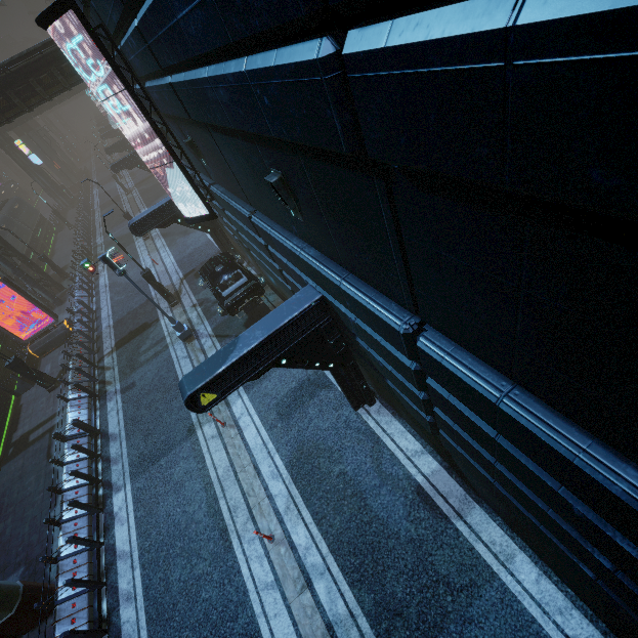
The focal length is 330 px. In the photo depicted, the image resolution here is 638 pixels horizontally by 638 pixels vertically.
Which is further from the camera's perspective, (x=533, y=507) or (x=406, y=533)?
(x=406, y=533)

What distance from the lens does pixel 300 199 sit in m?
5.10

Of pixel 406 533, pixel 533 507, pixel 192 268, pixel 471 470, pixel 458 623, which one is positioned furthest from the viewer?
pixel 192 268

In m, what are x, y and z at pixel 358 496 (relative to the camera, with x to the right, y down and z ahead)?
(1.07, 4.74, 8.81)

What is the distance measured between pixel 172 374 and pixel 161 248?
45.6 ft

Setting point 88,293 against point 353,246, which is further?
point 88,293

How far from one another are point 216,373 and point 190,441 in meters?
6.90

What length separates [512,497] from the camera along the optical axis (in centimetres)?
514

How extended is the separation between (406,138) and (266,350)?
5.49 meters

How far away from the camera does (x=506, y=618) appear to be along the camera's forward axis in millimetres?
6459

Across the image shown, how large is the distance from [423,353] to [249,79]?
3740mm

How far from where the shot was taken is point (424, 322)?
4.46 metres

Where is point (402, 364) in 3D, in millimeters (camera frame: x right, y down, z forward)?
(1372, 735, 5355)

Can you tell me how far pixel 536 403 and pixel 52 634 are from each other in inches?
508

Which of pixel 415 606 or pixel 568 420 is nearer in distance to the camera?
pixel 568 420

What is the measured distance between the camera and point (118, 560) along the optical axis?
1004cm

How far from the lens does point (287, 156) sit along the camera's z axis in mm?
4458

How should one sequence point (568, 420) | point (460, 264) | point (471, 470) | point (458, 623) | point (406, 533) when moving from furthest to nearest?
point (406, 533) → point (458, 623) → point (471, 470) → point (568, 420) → point (460, 264)

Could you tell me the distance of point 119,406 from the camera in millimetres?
14720

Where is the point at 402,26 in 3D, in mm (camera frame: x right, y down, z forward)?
(437, -1520, 1691)

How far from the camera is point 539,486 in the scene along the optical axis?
12.8ft

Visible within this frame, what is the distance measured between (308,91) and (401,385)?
16.8 ft

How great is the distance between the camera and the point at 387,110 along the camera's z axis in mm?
2072
